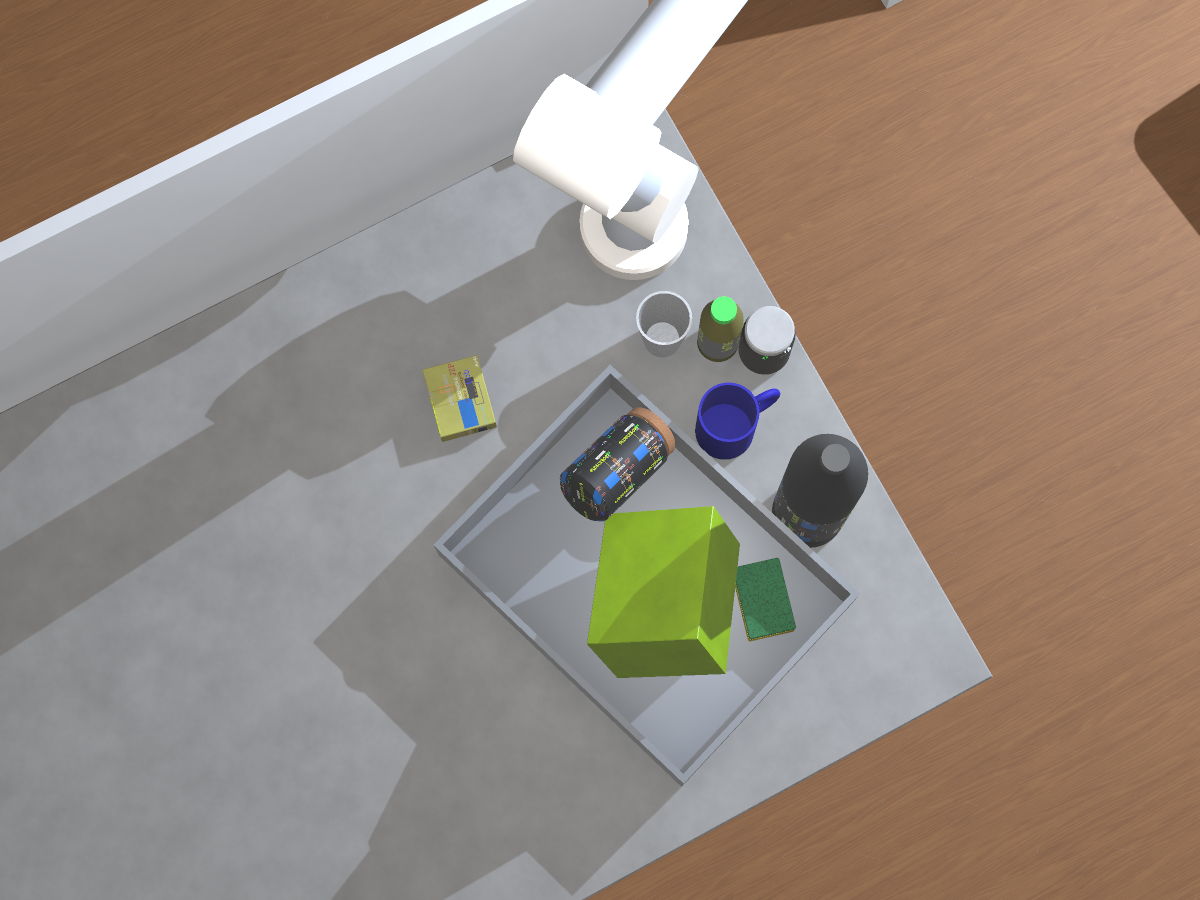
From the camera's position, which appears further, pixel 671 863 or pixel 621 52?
pixel 671 863

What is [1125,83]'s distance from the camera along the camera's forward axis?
140.27 inches

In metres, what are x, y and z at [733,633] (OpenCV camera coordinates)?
(0.159, 0.219, 2.408)

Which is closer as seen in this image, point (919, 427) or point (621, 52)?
point (621, 52)

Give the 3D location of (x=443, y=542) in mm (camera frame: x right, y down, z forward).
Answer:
(-183, 108, 2361)

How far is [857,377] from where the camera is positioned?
11.324 feet

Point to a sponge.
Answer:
[764,600]

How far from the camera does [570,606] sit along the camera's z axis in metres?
2.416

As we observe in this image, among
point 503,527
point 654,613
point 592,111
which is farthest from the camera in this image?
point 503,527

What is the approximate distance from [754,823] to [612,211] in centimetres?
155.4

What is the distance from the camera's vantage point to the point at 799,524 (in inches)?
91.03

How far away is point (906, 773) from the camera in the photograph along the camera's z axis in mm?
3307

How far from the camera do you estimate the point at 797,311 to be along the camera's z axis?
136.91 inches

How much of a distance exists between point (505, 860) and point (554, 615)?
0.292 m

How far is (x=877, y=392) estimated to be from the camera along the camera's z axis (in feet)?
11.305

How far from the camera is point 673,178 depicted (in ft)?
7.539

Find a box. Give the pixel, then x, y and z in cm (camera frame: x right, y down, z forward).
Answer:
(664,593), at (7.2, 16.1, 226.9)

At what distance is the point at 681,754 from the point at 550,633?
211mm

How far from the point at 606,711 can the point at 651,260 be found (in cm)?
55.5
